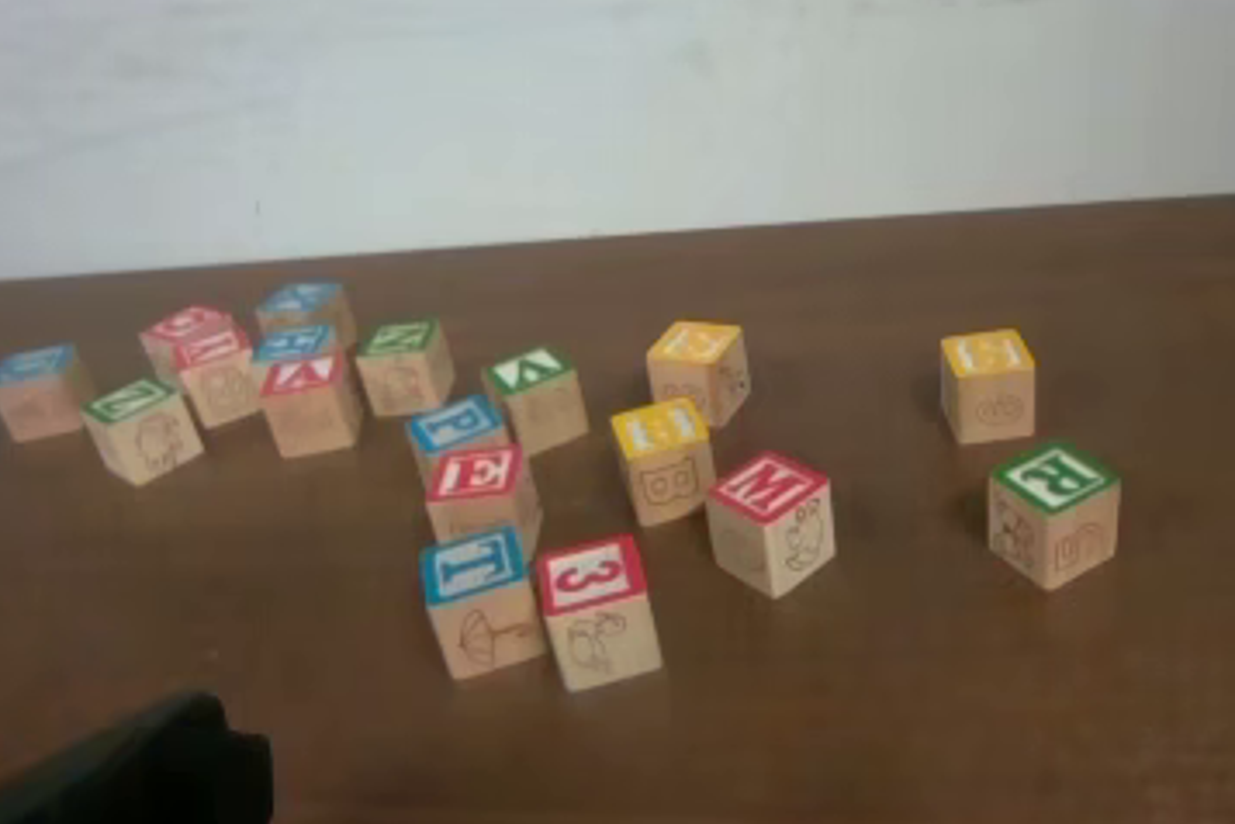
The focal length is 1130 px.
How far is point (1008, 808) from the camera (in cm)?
28.7
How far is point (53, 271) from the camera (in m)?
0.670
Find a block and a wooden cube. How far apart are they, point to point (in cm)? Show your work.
Block: at (1056, 489), depth ~ 35.0 cm
Wooden cube: at (773, 531), depth ~ 35.1 cm
Offset in the image plane ~ 8.9 cm
Depth offset = 35.1 - 35.0 = 0.1 cm
Distance = sqrt(offset in the image plane**2 + depth offset**2) = sqrt(8.9**2 + 0.1**2) = 8.9 cm
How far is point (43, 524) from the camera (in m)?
0.442
